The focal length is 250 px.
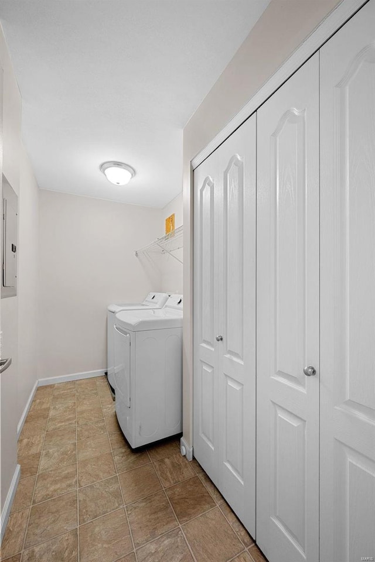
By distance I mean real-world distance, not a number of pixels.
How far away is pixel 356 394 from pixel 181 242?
8.42 ft

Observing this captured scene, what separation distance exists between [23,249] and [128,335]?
1.32m

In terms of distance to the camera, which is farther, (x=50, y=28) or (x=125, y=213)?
(x=125, y=213)

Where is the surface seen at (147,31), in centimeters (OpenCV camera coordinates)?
(-20, -124, 122)

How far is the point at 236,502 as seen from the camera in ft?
4.24

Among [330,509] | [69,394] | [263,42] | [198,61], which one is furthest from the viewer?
[69,394]

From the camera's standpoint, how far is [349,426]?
2.52 feet

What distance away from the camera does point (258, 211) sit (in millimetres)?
1147

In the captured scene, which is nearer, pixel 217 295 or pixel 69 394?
pixel 217 295

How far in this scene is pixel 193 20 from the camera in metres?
1.17

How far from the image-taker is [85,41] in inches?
50.4

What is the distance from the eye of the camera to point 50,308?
320 centimetres

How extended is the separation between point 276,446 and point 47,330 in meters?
3.05

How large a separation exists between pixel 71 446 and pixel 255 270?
6.39 feet

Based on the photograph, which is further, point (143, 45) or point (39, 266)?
point (39, 266)

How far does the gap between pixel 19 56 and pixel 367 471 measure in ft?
7.94

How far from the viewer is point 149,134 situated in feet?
6.77

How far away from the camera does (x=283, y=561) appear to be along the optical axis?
3.28 ft

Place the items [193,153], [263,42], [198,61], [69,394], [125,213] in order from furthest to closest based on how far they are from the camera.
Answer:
[125,213], [69,394], [193,153], [198,61], [263,42]

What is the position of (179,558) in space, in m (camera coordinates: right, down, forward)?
(-0.04, 1.24, 1.10)

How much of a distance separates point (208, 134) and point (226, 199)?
0.51 m

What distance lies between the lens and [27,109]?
177 cm

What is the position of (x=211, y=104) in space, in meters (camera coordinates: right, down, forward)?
(0.15, -1.11, 1.54)
